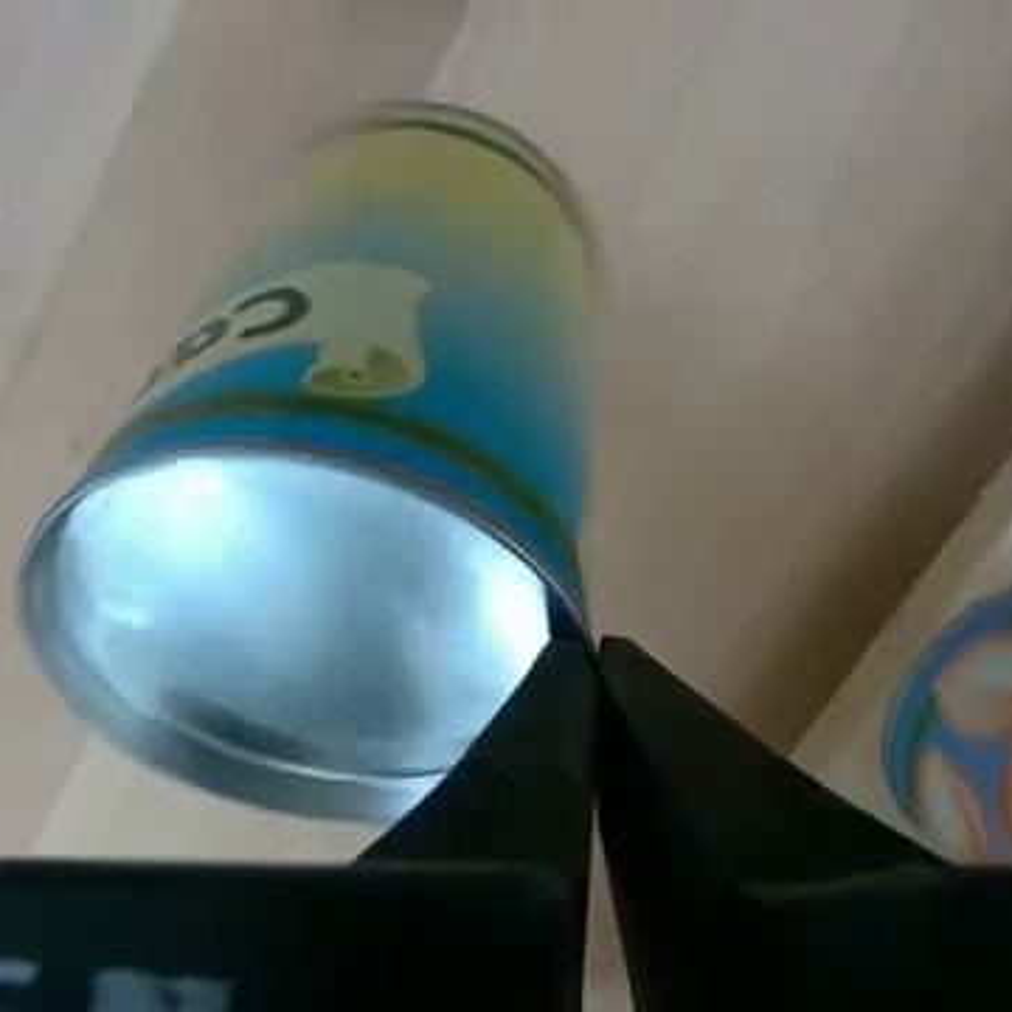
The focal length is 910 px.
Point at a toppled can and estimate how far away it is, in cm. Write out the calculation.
Location: (302, 560)
Edge pixels: (182, 341), (583, 630)
Size in pixels = √((583 - 182)² + (630 - 341)²) = 494 px
Real size ≈ 5.9 cm
Distance = focal length · real size / size in pixels = 910 · 5.9 / 494 = 10.9 cm
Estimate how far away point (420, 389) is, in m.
0.101
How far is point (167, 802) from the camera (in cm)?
23.1
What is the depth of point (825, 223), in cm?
20.8
